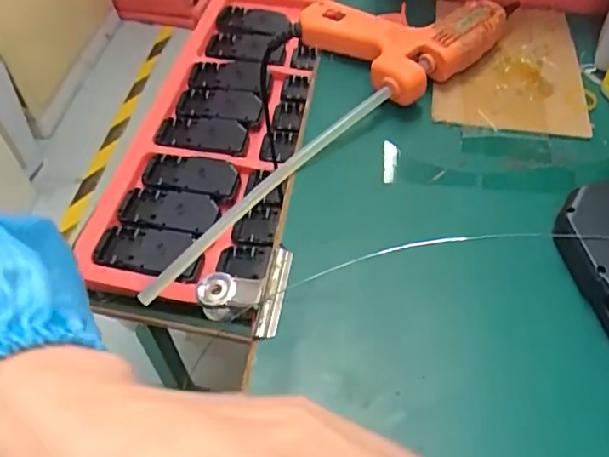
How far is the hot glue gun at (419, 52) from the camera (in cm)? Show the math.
Edge pixels: (299, 32), (504, 31)
True size ≈ 14.4 cm
Size in the image = √((504 − 299)² + (32 − 31)²) = 205 px
Focal length ≈ 580 px
Distance = focal length × true size ÷ size in the image = 580 × 14.4 ÷ 205 = 40.7 cm
